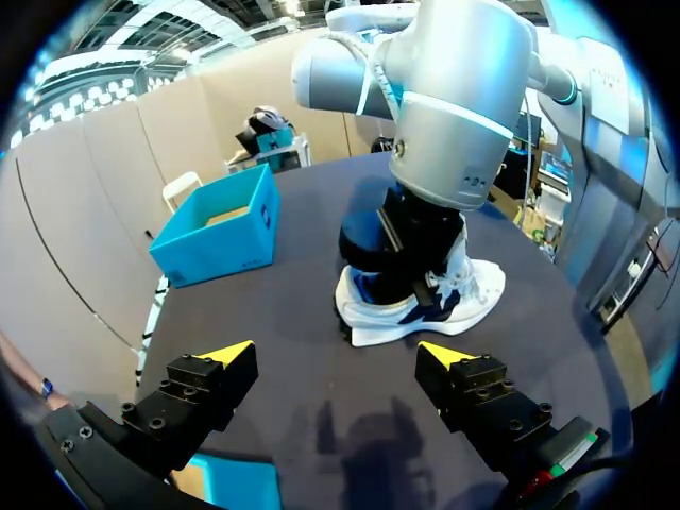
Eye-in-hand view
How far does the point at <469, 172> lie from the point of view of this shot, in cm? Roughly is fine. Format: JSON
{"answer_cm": 13}
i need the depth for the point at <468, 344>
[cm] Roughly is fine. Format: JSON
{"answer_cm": 29}
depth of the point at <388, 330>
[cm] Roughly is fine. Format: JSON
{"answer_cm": 31}
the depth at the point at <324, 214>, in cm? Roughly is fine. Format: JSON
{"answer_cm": 63}
